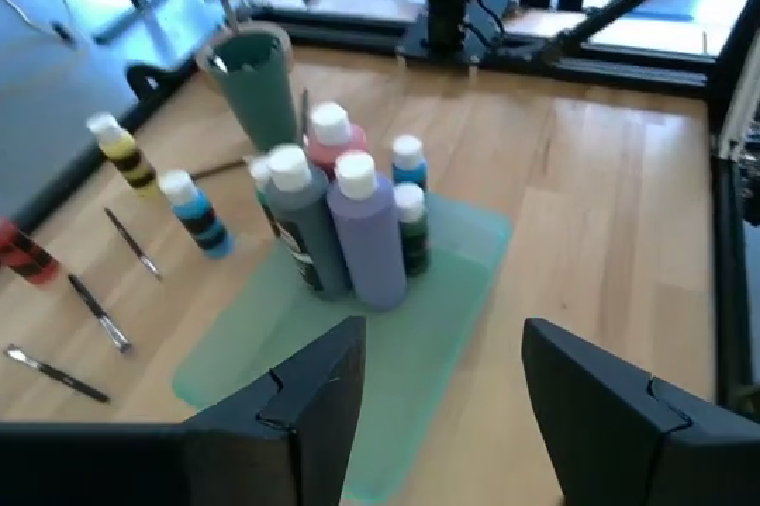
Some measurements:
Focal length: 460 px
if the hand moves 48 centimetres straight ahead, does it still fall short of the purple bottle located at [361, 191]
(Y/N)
N

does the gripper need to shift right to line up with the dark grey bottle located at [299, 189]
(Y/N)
N

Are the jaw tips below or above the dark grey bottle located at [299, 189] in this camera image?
below

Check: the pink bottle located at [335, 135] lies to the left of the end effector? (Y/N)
Y

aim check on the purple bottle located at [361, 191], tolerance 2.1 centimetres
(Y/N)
N

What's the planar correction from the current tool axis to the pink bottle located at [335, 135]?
left: 6.2 centimetres; up: 2.4 centimetres

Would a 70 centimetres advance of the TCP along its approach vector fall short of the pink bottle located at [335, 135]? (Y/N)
N

